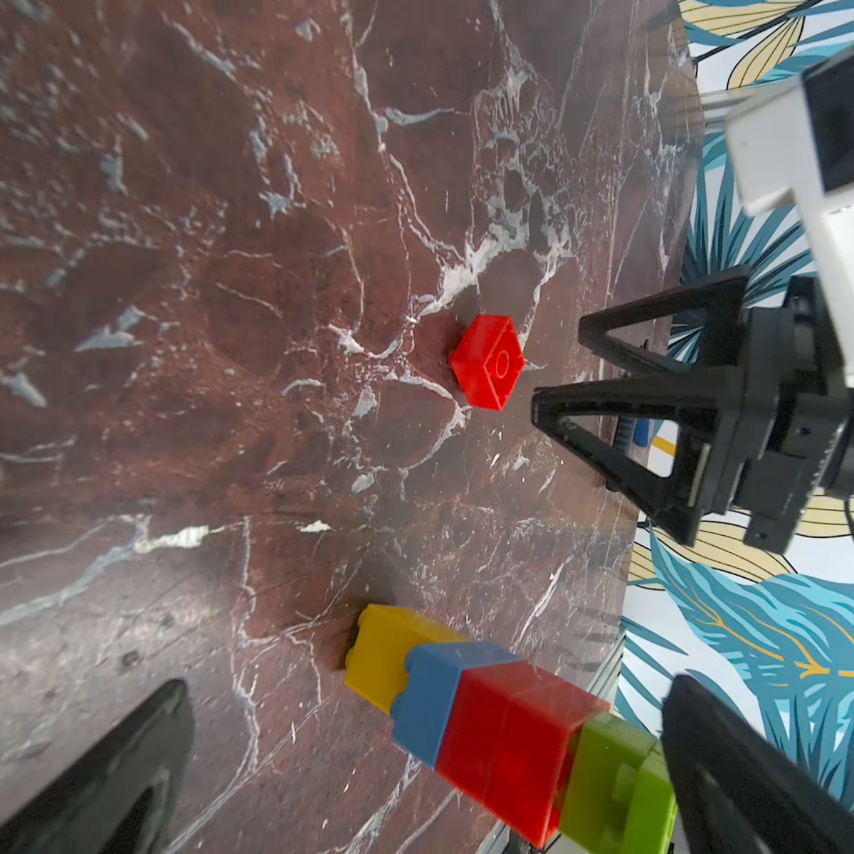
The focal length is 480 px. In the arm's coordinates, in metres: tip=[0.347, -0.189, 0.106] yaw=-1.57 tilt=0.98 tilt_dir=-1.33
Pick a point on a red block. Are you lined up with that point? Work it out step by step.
Red block: at (485, 724)
Going straight down, the gripper lands at: (188, 559)
Error right in the picture: about 0.050 m
Error up in the picture: about -0.056 m
Picture right, in the arm's axes = (cos(yaw), sin(yaw)) = (cos(-1.57), sin(-1.57)) = (0.001, -1.000)
Picture up, in the arm's axes = (-sin(yaw), cos(yaw)) = (1.000, 0.001)
Move = error right * picture right + error up * picture up = 0.050 * (0.001, -1.000) + (-0.056) * (1.000, 0.001) = (-0.056, -0.050) m
New position = tip + move = (0.347, -0.189) + (-0.056, -0.050) = (0.291, -0.239) m
Distance to move = sqrt((-0.056)^2 + (-0.050)^2) = 0.075 m
Lined up (within 0.02 m)? 0.075 >= 0.02, so no
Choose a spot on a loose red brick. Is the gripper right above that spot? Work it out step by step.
Loose red brick: at (488, 360)
Going straight down, the gripper lands at: (188, 559)
Error right in the picture: about 0.139 m
Error up in the picture: about 0.041 m
Picture right, in the arm's axes = (cos(yaw), sin(yaw)) = (cos(-1.57), sin(-1.57)) = (0.001, -1.000)
Picture up, in the arm's axes = (-sin(yaw), cos(yaw)) = (1.000, 0.001)
Move = error right * picture right + error up * picture up = 0.139 * (0.001, -1.000) + 0.041 * (1.000, 0.001) = (0.041, -0.139) m
New position = tip + move = (0.347, -0.189) + (0.041, -0.139) = (0.388, -0.328) m
Distance to move = sqrt(0.041^2 + (-0.139)^2) = 0.145 m
Lined up (within 0.02 m)? 0.145 >= 0.02, so no
